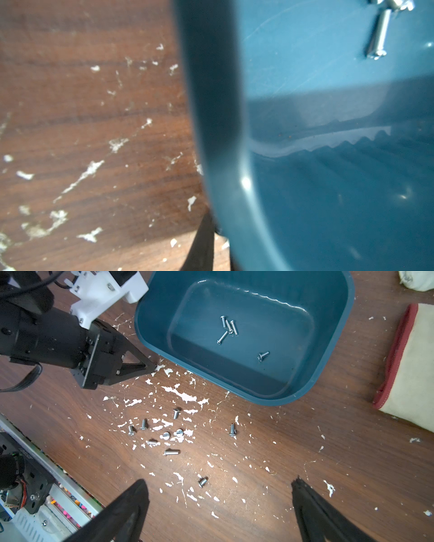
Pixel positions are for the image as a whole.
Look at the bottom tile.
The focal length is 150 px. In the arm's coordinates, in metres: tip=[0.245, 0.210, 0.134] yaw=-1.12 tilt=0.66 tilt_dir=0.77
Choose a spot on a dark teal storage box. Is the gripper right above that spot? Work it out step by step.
Dark teal storage box: pixel (234, 381)
Spot straight below the gripper: (240, 455)
Error right in the picture ≈ -0.005 m
Error up in the picture ≈ 0.101 m
Picture right, in the arm's axes = (cos(yaw), sin(yaw)) = (cos(-1.12), sin(-1.12)) = (0.436, -0.900)
Picture up, in the arm's axes = (-sin(yaw), cos(yaw)) = (0.900, 0.436)
Move = error right · picture right + error up · picture up = -0.005 · (0.436, -0.900) + 0.101 · (0.900, 0.436) = (0.089, 0.049) m
Target = tip + move = (0.245, 0.210) + (0.089, 0.049) = (0.334, 0.259) m
Length of the move = √(0.089² + 0.049²) = 0.102 m
Lined up (within 0.02 m)? 0.102 ≥ 0.02, so no
